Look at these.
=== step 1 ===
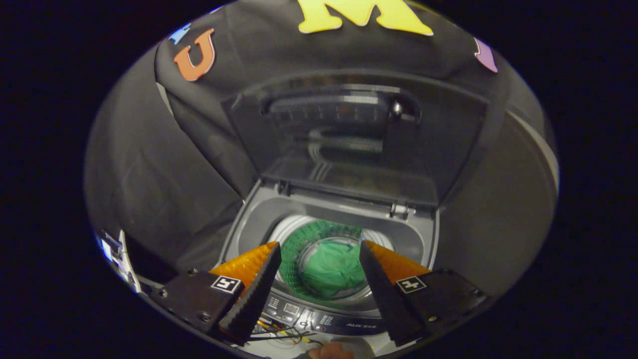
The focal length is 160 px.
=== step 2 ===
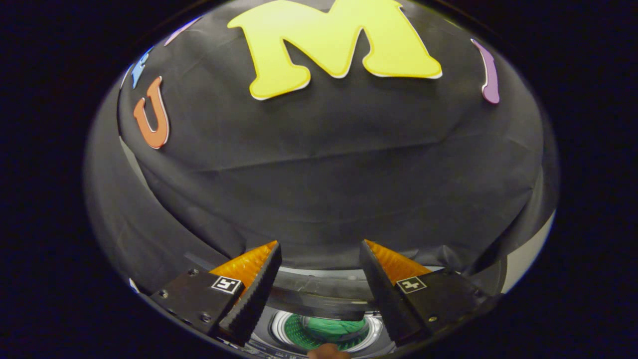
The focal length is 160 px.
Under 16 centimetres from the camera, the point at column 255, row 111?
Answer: No
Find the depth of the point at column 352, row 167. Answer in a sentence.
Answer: That's 35.7 centimetres.
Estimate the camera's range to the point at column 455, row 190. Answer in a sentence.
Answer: I'd estimate 37.0 centimetres.
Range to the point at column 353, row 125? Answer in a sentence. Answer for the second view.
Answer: It's roughly 28.3 centimetres from the lens.
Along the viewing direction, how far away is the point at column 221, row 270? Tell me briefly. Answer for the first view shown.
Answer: Somewhere near 8.0 centimetres.
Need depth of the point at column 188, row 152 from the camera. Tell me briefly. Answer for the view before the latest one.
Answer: Looks like 62.5 centimetres.
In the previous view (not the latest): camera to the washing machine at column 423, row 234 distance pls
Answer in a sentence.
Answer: It's roughly 23.3 centimetres from the lens.
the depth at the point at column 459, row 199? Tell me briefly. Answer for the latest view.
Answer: 39.3 centimetres, roughly.
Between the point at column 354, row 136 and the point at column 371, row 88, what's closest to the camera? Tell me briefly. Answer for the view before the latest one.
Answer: Going with the point at column 371, row 88.
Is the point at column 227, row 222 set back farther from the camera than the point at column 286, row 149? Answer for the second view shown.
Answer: Yes
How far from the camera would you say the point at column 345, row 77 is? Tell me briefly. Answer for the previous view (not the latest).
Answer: Close to 13.9 centimetres.
